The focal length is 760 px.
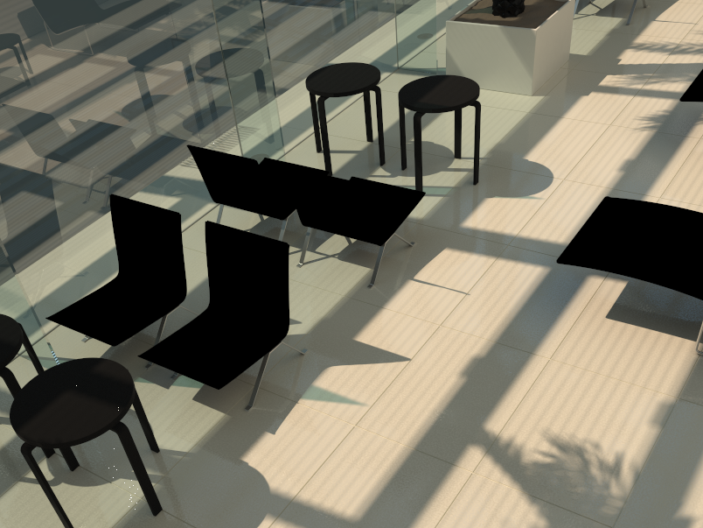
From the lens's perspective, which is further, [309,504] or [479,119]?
[479,119]

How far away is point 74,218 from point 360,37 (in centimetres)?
406

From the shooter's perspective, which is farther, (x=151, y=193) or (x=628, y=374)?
(x=151, y=193)

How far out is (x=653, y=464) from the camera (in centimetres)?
428

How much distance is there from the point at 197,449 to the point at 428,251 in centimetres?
259

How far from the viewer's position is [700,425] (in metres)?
4.50

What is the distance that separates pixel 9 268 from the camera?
4.94 m

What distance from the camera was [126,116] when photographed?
617 centimetres

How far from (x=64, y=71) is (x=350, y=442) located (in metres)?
3.28

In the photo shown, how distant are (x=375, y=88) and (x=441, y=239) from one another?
1.63 metres

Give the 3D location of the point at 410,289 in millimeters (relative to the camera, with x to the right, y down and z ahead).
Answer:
(448, 198, 5910)

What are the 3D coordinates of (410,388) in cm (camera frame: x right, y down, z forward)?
(39, 81, 499)

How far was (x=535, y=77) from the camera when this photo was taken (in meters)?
8.47

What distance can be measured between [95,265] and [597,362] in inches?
153

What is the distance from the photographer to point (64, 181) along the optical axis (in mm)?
5774

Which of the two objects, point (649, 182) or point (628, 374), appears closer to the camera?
point (628, 374)

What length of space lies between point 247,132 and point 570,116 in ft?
10.5

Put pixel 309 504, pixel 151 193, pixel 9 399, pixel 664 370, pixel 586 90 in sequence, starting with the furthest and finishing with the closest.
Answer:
pixel 586 90 > pixel 151 193 > pixel 9 399 > pixel 664 370 > pixel 309 504

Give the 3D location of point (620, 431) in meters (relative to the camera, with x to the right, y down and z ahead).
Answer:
(1.61, 0.99, 4.52)

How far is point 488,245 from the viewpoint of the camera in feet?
20.7

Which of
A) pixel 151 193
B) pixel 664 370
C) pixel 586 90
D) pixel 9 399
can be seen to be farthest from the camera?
pixel 586 90

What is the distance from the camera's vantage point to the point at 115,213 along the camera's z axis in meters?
5.75

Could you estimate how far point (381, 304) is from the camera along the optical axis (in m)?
5.79
